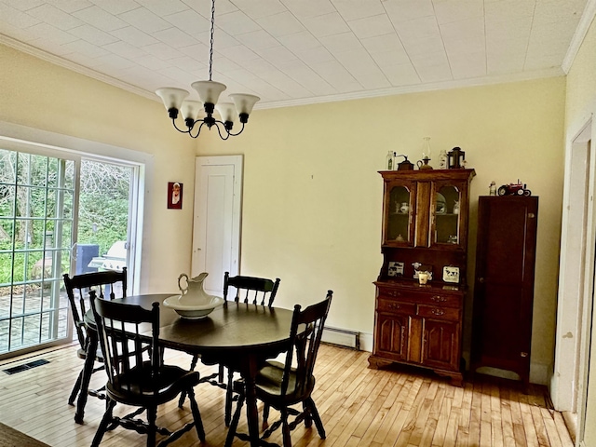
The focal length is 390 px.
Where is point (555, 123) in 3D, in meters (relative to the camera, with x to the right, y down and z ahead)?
(2.36, -0.92, 3.61)

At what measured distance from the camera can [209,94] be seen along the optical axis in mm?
2504

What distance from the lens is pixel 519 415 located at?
9.86 feet

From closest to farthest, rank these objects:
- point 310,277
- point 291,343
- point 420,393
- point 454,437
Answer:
point 291,343
point 454,437
point 420,393
point 310,277

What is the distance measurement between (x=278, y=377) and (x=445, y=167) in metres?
2.59

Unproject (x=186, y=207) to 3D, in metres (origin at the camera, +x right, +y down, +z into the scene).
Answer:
(-1.54, -0.23, 5.45)

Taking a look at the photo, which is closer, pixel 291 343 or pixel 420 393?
pixel 291 343

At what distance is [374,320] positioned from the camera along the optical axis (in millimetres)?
3869

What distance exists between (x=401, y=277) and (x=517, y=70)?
2.25 m

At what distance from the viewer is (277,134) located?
4949mm

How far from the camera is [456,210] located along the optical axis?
3.71 metres

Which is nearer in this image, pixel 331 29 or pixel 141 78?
pixel 331 29

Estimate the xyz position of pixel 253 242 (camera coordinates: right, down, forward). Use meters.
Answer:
(-0.57, 0.25, 5.09)

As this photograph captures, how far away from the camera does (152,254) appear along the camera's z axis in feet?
16.3

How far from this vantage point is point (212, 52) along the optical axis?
11.4 ft

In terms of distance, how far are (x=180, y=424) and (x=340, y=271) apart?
2422 millimetres

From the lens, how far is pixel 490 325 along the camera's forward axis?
3.58 meters

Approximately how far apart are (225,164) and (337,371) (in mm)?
2993

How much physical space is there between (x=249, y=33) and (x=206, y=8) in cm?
44

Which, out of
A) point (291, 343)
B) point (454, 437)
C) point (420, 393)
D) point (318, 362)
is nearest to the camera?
point (291, 343)

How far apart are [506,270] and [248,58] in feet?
9.88

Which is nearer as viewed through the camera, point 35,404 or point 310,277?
point 35,404

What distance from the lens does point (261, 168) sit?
16.6 feet
